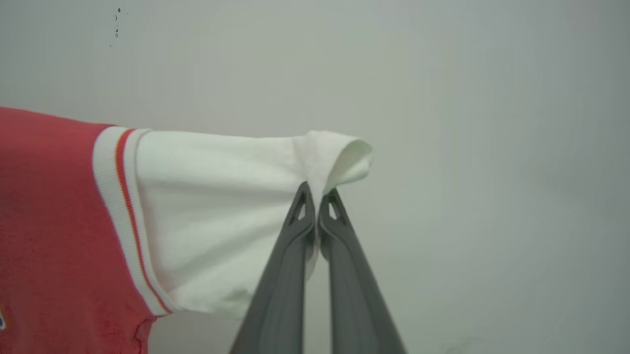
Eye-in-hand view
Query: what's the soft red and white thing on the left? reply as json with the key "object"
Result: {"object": "a garment, probably a shirt with its sleeve stretched out"}
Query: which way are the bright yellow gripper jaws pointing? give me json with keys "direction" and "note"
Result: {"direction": "up, from the bottom of the image", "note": "the jaws are dark grey, not bright yellow"}
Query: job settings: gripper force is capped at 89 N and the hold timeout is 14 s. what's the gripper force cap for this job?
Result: the gripper force is capped at 89 N.
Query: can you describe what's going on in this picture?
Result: a gripper with two dark grey jaws is pinching the end of a white piece of fabric, which joins a red part at the left edge with a striped band between them. it looks like a shirt sleeve being held. the background is a plain, pale grey-green surface with a few small dark marks near the top left.
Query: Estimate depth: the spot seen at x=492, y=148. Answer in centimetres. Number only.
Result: 36.1
